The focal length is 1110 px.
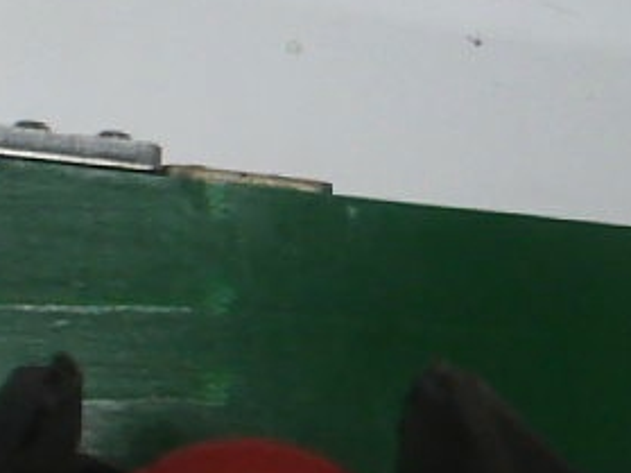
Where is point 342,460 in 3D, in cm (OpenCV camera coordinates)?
(0.4, 3.8, 19.0)

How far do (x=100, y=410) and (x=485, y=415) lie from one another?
0.274 ft

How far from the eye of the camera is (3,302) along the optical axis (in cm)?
17.5

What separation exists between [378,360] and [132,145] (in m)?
0.06

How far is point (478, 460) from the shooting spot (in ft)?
0.34

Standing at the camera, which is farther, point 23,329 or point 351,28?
point 351,28

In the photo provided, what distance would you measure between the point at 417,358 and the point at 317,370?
1.9cm

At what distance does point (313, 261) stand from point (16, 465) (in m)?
0.10

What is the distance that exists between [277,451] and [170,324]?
0.07 metres

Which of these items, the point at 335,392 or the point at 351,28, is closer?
the point at 335,392

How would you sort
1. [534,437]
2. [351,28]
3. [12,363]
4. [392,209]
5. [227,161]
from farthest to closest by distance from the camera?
[351,28], [227,161], [392,209], [12,363], [534,437]

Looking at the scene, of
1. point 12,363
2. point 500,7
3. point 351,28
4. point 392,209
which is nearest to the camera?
point 12,363

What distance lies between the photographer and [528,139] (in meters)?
0.31

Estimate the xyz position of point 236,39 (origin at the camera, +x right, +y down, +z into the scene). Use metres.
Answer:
(-0.020, -0.050, 0.280)

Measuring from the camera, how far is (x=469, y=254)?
0.21m

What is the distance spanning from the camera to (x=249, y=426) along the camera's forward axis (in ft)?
0.61

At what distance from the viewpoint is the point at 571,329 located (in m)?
0.21

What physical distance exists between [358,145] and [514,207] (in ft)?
0.15

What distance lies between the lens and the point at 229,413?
18.5 cm

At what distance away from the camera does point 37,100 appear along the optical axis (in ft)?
0.84

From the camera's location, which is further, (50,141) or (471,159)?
(471,159)

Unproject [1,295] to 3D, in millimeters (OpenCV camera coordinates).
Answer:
(-50, 9, 175)

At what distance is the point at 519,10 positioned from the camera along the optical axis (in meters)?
0.32
